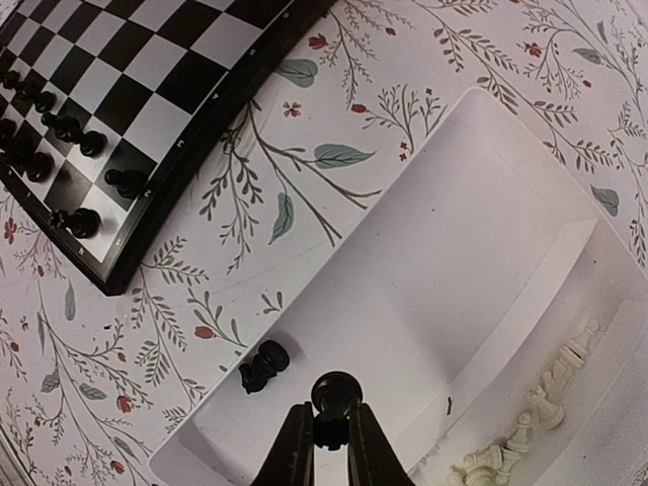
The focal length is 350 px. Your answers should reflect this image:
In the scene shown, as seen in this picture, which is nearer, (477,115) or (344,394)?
(344,394)

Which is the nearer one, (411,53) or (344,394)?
(344,394)

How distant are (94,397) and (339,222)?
0.195 meters

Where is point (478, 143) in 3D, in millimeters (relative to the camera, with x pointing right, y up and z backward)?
(89, 57, -183)

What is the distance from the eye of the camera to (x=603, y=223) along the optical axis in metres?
0.148

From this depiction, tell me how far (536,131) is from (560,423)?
18.4 centimetres

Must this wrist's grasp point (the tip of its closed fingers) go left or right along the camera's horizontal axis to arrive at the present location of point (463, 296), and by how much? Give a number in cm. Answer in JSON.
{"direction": "right", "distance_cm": 7.4}

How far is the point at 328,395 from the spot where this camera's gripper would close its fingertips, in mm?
7

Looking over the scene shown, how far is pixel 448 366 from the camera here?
0.576 feet

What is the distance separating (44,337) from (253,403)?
0.515 feet

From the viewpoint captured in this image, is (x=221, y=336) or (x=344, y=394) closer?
(x=344, y=394)

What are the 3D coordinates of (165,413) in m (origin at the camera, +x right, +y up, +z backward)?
(-0.097, -0.105, -0.176)

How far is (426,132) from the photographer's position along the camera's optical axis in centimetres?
18.5

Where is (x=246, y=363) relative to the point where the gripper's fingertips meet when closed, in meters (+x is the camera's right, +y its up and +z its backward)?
(-0.043, -0.013, -0.080)

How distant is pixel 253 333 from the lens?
0.179m

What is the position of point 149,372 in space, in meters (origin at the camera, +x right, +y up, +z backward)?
(-0.105, -0.078, -0.178)

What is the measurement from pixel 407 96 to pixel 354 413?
0.170 meters

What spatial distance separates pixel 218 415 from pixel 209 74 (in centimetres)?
19.3

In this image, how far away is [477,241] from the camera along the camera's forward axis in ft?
0.589

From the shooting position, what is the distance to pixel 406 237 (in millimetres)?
180

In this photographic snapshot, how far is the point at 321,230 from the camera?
0.182 meters

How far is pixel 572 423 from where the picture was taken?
15.4 centimetres

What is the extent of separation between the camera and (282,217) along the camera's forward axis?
7.18 inches

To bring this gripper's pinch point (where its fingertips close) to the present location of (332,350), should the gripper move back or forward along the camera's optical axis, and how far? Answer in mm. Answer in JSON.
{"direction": "forward", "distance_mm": 84}

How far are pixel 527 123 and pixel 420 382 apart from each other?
0.171 m
